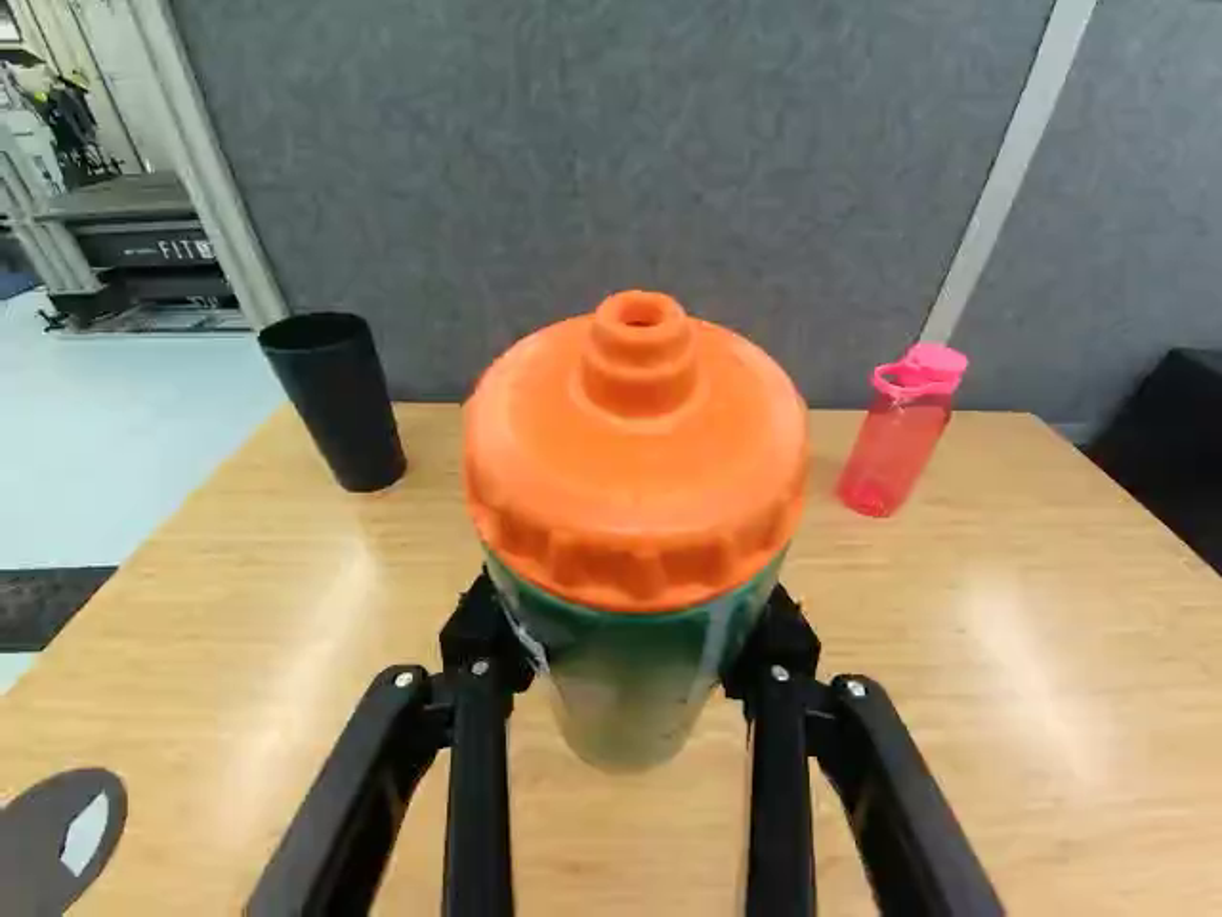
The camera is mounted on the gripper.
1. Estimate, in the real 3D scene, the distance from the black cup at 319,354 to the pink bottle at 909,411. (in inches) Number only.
20
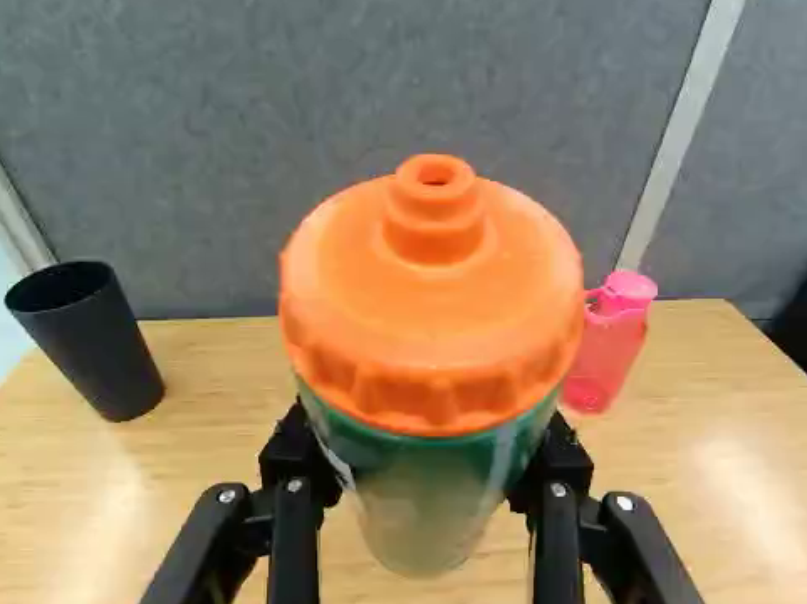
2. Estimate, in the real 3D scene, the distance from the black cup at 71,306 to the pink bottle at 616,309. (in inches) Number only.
19
